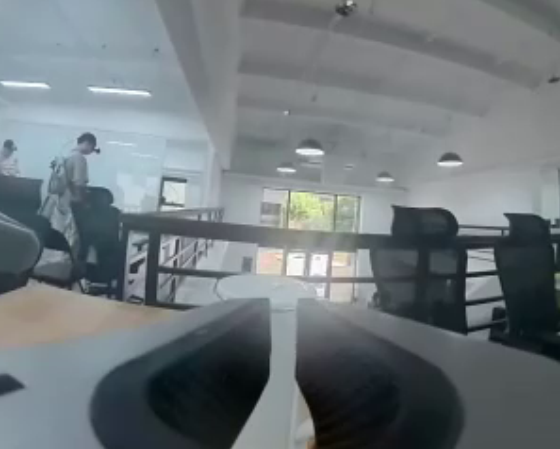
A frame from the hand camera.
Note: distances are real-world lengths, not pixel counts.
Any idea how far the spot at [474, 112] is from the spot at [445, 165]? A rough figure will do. 5 feet
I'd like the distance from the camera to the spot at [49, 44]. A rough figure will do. 13 feet
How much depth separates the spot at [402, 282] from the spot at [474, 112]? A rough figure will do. 12 feet
